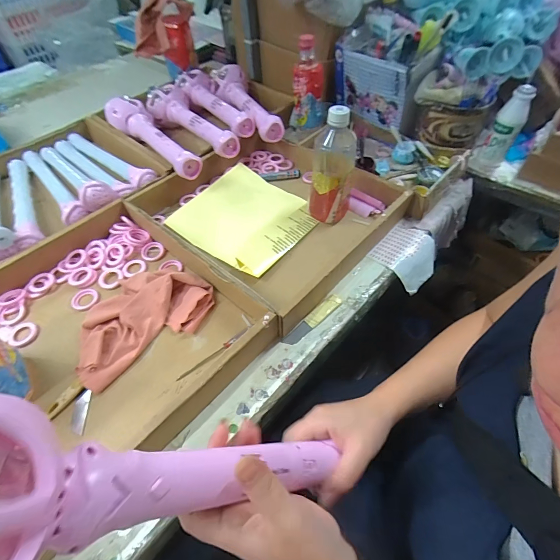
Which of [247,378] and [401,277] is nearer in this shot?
[247,378]

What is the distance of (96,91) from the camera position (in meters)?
1.037

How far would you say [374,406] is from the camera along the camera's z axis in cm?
34.1

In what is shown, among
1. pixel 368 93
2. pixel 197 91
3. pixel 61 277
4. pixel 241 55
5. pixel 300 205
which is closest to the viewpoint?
pixel 61 277

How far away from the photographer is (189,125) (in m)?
0.706

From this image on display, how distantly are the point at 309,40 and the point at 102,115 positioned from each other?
49.0 centimetres

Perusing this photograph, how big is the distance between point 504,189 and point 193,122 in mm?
658

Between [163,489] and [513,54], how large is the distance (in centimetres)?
77.5

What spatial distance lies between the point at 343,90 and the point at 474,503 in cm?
78.8

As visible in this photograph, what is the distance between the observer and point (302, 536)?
21.0 cm

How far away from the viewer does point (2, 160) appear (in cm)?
69.0

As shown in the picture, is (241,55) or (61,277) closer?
(61,277)

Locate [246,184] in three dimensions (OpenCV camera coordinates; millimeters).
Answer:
(-66, -188, 644)

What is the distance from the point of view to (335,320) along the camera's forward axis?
47.9 centimetres

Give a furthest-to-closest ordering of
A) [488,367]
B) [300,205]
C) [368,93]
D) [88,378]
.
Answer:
[368,93]
[300,205]
[88,378]
[488,367]

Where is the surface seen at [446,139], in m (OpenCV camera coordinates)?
(0.339, -0.286, 0.668)

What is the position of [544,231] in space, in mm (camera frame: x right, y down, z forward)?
(679, -124, 843)

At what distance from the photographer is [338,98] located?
0.772 m

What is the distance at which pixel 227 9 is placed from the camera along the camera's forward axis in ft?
2.821

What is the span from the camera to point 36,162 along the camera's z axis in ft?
2.309

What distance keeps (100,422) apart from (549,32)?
1060 mm

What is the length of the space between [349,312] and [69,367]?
1.280 feet

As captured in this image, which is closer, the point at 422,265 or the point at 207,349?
the point at 207,349
